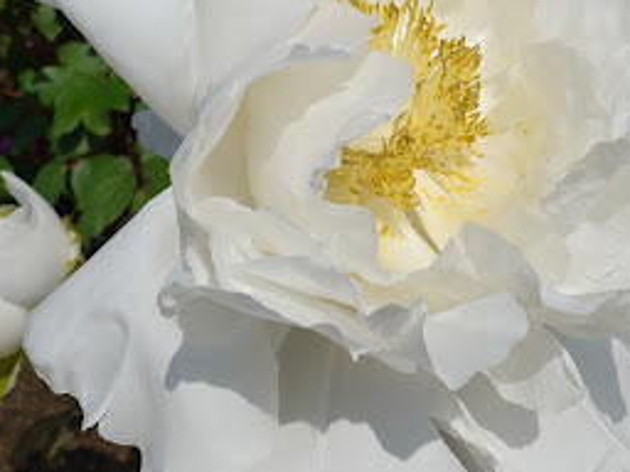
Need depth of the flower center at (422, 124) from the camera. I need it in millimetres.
337 mm
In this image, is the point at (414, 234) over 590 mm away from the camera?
No
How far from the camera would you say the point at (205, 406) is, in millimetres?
288 mm
